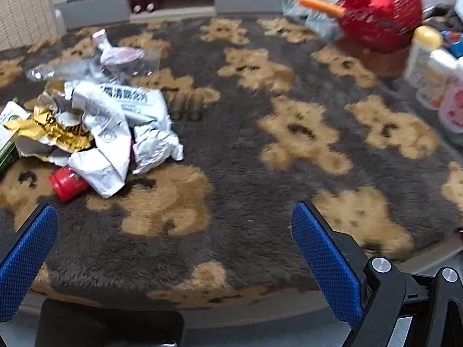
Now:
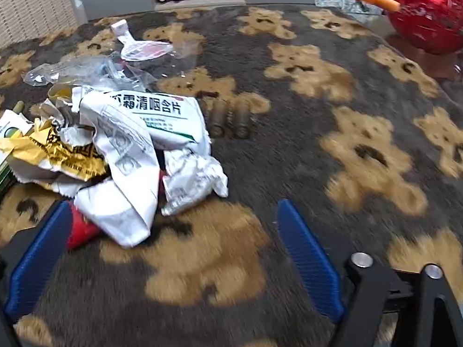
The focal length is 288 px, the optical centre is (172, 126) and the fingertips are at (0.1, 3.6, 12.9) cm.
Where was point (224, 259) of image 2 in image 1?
[180, 203]
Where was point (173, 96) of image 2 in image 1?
[142, 89]
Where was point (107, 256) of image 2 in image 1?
[92, 205]
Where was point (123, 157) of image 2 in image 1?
[104, 130]
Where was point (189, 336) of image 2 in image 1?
[154, 259]
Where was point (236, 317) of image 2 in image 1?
[189, 244]
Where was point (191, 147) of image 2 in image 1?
[154, 124]
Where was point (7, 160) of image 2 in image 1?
[13, 138]
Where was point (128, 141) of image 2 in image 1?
[108, 118]
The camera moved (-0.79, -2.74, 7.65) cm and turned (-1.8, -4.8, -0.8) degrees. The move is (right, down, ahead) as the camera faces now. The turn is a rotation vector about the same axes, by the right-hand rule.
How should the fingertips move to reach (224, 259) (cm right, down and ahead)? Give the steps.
In image 1: (180, 203)
Lens distortion: too large to triangulate
Depth by eye: about 17.4 cm
Right of the camera: about 3.5 cm
Down from the camera: about 8.9 cm
Offset = (right, down, depth) - fingertips = (3.5, 8.9, 17.4) - (0.1, 3.6, 12.9) = (3.4, 5.3, 4.5) cm
If I closed now, would that point be between the fingertips? no
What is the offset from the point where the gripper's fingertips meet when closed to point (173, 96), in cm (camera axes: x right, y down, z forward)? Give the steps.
In image 1: (142, 89)
Lens distortion: too large to triangulate
Depth by eye: about 24.9 cm
Right of the camera = (x - centre x) * depth / focal length = (173 - 172) * 24.9 / 288 = 0.1 cm
Down from the camera = (y - centre y) * depth / focal length = (96 - 126) * 24.9 / 288 = -2.6 cm
Offset = (right, down, depth) - fingertips = (0.1, -2.6, 24.9) - (0.1, 3.6, 12.9) = (0.0, -6.2, 12.0) cm
If I closed now, would that point be between the fingertips? no
